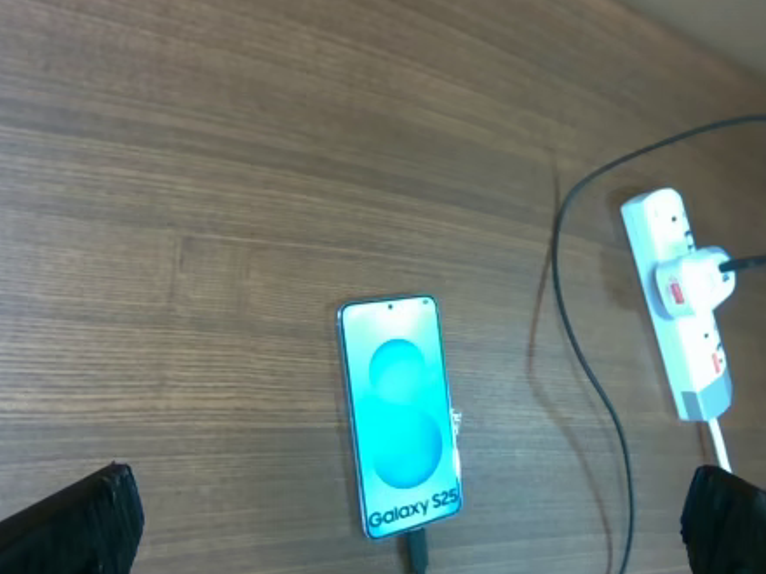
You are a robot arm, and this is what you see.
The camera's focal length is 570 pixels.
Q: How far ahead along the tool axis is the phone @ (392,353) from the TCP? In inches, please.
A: About 9.3 in
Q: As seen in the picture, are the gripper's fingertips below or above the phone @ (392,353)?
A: Below
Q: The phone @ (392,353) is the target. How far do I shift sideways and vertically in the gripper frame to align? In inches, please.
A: Left 0.7 in; down 4.7 in
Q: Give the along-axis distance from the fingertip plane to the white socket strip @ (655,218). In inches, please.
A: About 15.5 in
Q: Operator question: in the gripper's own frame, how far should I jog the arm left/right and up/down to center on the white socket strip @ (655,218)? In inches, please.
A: Right 8.0 in; down 3.2 in
